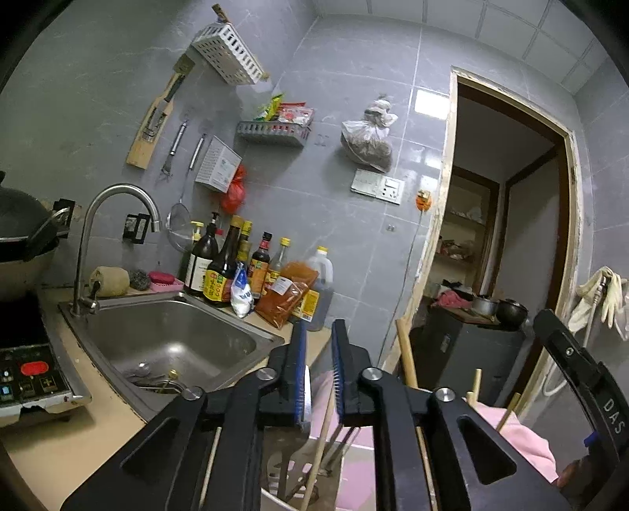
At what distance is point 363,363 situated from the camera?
0.299 ft

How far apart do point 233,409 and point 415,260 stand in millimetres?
770

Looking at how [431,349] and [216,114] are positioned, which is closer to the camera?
[216,114]

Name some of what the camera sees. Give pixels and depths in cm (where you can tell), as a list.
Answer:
- curved tap [86, 237]
- doorway [511, 220]: 145.4 cm
- steel sink [173, 342]: 56.9 cm
- pale holder [275, 499]
- cooktop [32, 374]
- orange packet [289, 293]: 68.2 cm

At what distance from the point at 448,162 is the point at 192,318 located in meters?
0.977

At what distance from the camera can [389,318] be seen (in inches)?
29.77

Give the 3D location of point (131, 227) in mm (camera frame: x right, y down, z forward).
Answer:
(-487, -102, 494)

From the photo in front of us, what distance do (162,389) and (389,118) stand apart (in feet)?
3.356

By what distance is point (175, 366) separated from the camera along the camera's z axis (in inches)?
20.30

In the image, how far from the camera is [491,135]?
1.363 m

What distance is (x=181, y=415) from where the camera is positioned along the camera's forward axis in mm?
55

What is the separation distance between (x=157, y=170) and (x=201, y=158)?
0.177m

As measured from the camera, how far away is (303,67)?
32.79 inches

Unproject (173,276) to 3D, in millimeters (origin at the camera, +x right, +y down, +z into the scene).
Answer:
(-477, 36, 709)

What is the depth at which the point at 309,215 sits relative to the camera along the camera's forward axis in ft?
2.670

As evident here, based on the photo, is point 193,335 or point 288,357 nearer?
point 288,357

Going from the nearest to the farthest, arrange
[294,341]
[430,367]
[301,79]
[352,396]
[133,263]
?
1. [352,396]
2. [294,341]
3. [133,263]
4. [301,79]
5. [430,367]

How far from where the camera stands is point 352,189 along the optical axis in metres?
0.778
